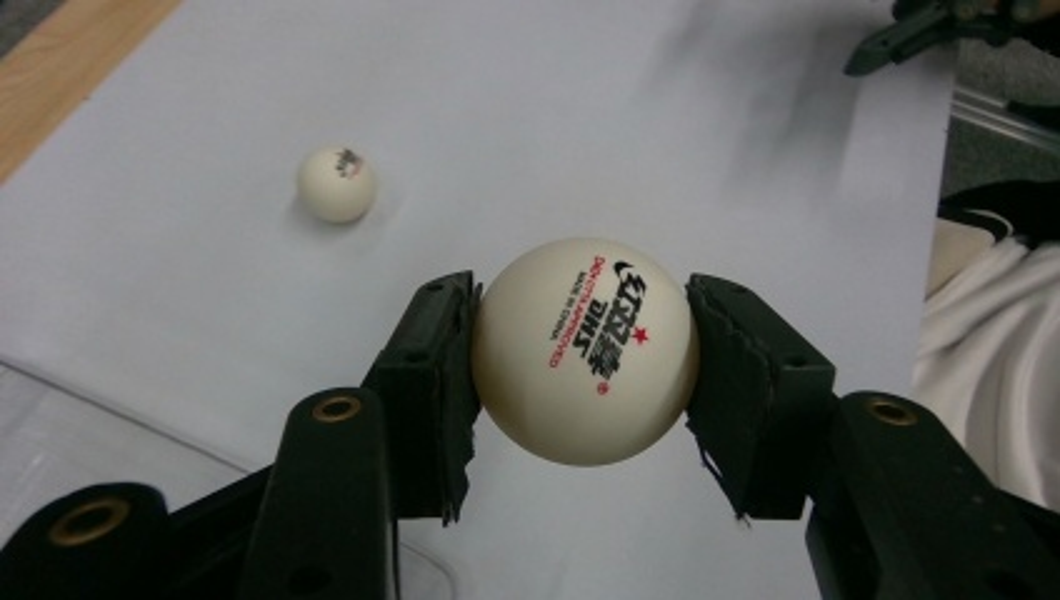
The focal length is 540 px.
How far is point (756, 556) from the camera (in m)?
0.242
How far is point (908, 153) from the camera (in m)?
0.330
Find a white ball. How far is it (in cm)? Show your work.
Pixel: (336, 176)
Edge pixels: (298, 185), (376, 185)
Span in the image = 376 - 298 = 78 px
Real span ~ 3.8 cm
Depth = focal length * real span / span in the image = 540 * 3.8 / 78 = 26.3 cm
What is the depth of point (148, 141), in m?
0.317
